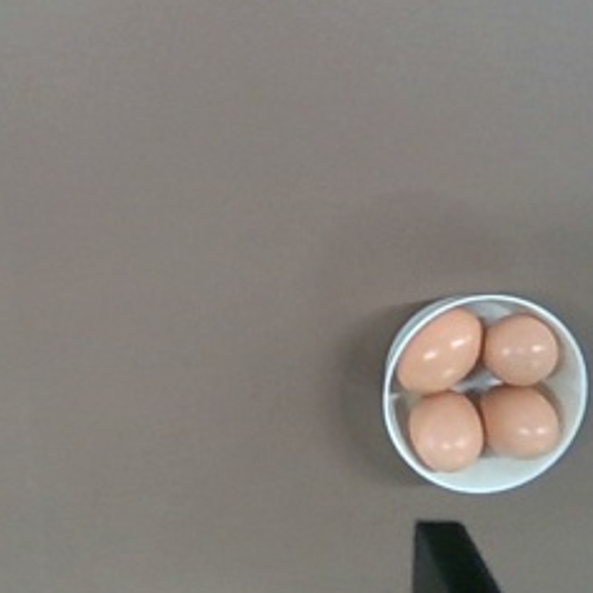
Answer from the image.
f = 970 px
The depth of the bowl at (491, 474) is 0.563 m.
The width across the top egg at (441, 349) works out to 0.037 m.
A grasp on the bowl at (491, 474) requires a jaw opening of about 0.116 m.
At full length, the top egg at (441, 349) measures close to 0.058 m.
